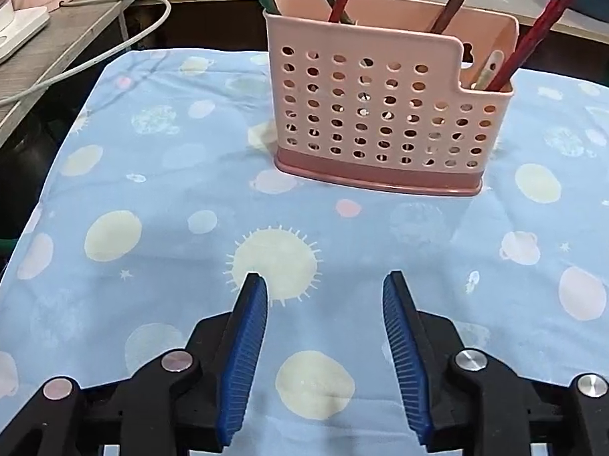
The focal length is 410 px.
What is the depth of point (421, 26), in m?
0.303
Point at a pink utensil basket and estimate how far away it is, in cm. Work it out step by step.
Location: (376, 104)
Endpoints: (271, 80), (507, 107)
Span in the image = √((507 − 271)² + (107 − 80)²) = 238 px
Real span ≈ 17.8 cm
Depth = focal length × real span / span in the image = 410 × 17.8 / 238 = 30.7 cm
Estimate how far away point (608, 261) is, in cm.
28.8
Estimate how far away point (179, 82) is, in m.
0.462
